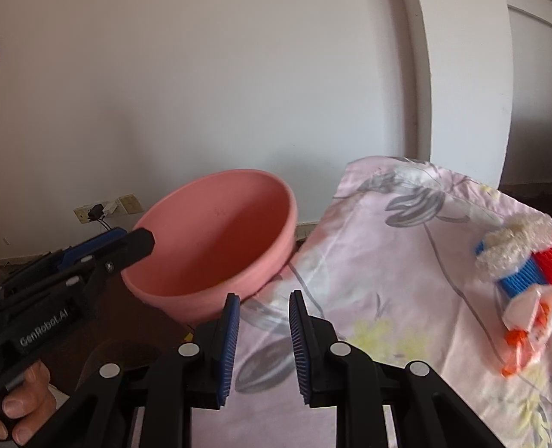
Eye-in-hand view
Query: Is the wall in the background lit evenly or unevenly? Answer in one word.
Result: Unevenly
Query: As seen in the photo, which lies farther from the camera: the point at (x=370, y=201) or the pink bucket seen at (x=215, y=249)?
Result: pink bucket seen at (x=215, y=249)
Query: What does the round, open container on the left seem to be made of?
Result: Smooth plastic
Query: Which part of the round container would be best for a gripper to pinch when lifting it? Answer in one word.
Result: Rim
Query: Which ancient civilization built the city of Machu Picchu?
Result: Machu Picchu was built by the Inca civilization.
